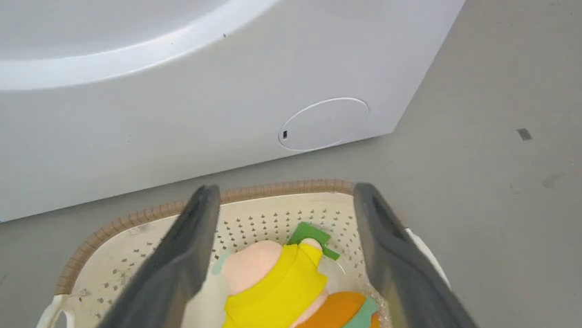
The distance from the camera to point (493, 2) is 26 inches.
Point (381, 311) is at a depth of 13 inches.
The z-distance from the camera to point (317, 242) is 15 inches.
